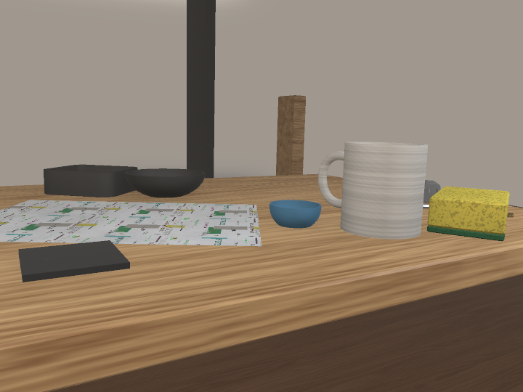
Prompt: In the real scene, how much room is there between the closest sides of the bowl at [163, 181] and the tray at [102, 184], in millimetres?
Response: About 4 mm

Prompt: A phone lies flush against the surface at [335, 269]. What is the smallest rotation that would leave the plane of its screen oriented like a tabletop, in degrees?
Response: About 0°

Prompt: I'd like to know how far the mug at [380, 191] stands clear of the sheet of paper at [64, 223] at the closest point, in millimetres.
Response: About 77 mm

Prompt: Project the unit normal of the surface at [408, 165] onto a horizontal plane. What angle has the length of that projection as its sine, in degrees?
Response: About 90°

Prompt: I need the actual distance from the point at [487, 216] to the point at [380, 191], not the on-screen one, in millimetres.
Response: About 110 mm

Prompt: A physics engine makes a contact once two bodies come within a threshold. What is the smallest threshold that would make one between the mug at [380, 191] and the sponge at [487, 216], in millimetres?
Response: About 8 mm

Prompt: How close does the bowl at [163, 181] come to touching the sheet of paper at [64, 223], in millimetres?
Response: About 22 mm

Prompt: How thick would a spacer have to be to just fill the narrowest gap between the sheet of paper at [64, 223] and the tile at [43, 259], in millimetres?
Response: About 6 mm

